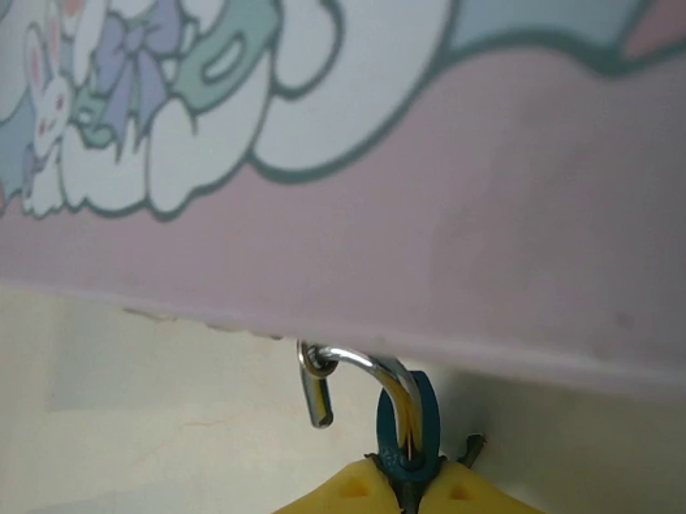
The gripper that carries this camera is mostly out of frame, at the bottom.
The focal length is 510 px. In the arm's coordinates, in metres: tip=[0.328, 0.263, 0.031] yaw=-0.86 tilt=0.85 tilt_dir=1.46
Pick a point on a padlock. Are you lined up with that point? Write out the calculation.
Padlock: pixel (406, 436)
Where the gripper would land if lowered straight down: (461, 480)
Error right in the image ~ 0.003 m
Error up in the image ~ 0.012 m
Image right, in the arm's axes = (cos(yaw), sin(yaw)) = (cos(-0.86), sin(-0.86)) = (0.652, -0.758)
Image up, in the arm's axes = (-sin(yaw), cos(yaw)) = (0.758, 0.652)
Move = error right * image right + error up * image up = 0.003 * (0.652, -0.758) + 0.012 * (0.758, 0.652) = (0.011, 0.006) m
Target = tip + move = (0.328, 0.263) + (0.011, 0.006) = (0.339, 0.269) m
Length of the move = sqrt(0.011**2 + 0.006**2) = 0.013 m
Lined up (within 0.02 m)? 0.013 < 0.02, so yes
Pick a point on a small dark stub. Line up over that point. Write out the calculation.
Small dark stub: pixel (473, 449)
Where the gripper would land if lowered straight down: (461, 480)
Error right in the image ~ 0.003 m
Error up in the image ~ 0.007 m
Image right, in the arm's axes = (cos(yaw), sin(yaw)) = (cos(-0.86), sin(-0.86)) = (0.652, -0.758)
Image up, in the arm's axes = (-sin(yaw), cos(yaw)) = (0.758, 0.652)
Move = error right * image right + error up * image up = 0.003 * (0.652, -0.758) + 0.007 * (0.758, 0.652) = (0.007, 0.002) m
Target = tip + move = (0.328, 0.263) + (0.007, 0.002) = (0.335, 0.265) m
Length of the move = sqrt(0.007**2 + 0.002**2) = 0.007 m
Lined up before the move (within 0.02 m)? 0.007 < 0.02, so yes
